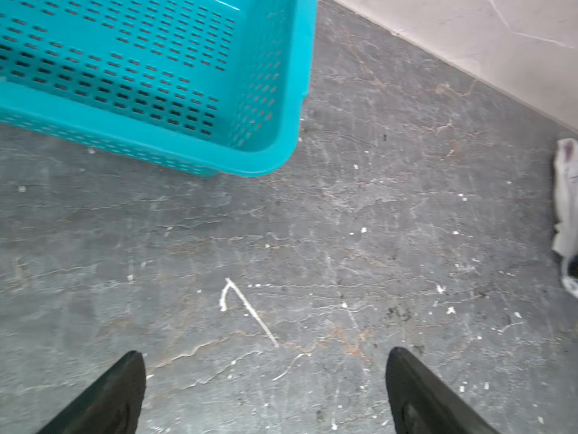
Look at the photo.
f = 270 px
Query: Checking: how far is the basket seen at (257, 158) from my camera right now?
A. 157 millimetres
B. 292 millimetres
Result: A
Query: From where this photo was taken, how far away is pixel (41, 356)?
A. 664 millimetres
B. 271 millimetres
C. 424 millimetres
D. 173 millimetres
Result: D
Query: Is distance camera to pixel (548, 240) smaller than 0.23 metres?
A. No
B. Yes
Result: A
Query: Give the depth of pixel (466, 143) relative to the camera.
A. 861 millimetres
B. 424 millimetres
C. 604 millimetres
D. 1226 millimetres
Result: B
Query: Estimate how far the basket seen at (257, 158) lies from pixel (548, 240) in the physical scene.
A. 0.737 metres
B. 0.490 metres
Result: B
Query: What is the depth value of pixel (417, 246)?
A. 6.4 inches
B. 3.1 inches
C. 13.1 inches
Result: C
